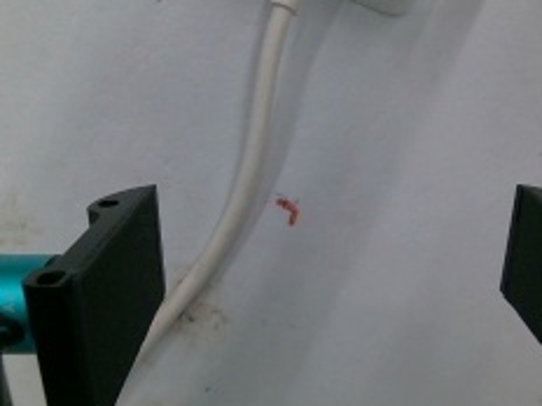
I want to know how far the surface at <31, 234> is from the surface at <295, 52>. Spell it out. twelve centimetres
Give the 3D distance separating the surface at <442, 320> and the surface at <260, 404>. Spell it out. eight centimetres
the depth at the surface at <31, 234>? Spell it out. twenty centimetres
I'd like the distance from the camera to the surface at <463, 229>. Spell it out. nineteen centimetres
So how far away from us is the surface at <274, 115> in this picture? Spell it out. nineteen centimetres
what depth is the surface at <260, 404> at
Spell it out. twenty centimetres
Let me check the distance from the surface at <463, 276> to the surface at <463, 229>. Spell it out. two centimetres
I want to know how far the surface at <463, 276> is from the camera. Spell it out. nineteen centimetres
